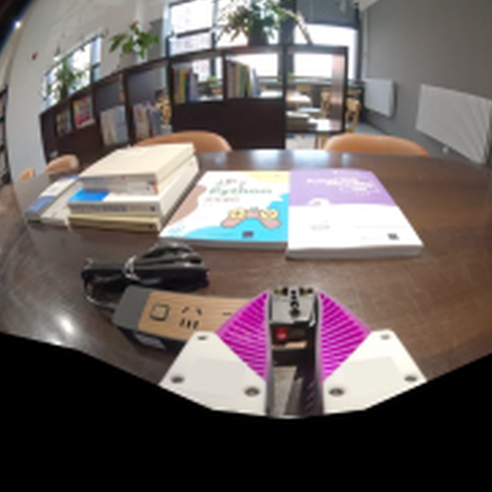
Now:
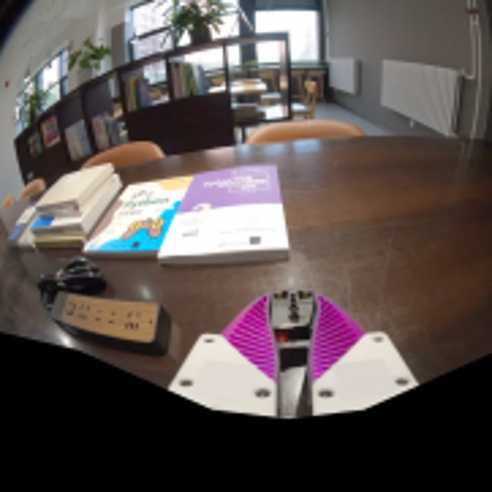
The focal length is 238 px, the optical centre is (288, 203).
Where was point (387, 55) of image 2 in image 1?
[425, 80]
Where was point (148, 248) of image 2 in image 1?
[267, 239]
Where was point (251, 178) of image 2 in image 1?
[356, 180]
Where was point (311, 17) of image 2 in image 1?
[350, 35]
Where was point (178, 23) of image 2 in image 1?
[235, 22]
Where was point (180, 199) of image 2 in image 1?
[287, 192]
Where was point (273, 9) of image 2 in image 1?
[314, 23]
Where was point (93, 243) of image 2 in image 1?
[176, 228]
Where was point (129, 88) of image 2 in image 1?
[178, 79]
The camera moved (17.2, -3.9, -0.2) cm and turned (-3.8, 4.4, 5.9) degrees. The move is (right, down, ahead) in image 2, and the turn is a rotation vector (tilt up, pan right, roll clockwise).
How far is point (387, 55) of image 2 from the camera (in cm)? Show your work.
In image 1: (425, 80)
Lens distortion: too large to triangulate
Depth ≈ 279.0 cm
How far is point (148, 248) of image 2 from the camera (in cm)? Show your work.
In image 1: (267, 239)
Lens distortion: too large to triangulate
Depth ≈ 31.8 cm
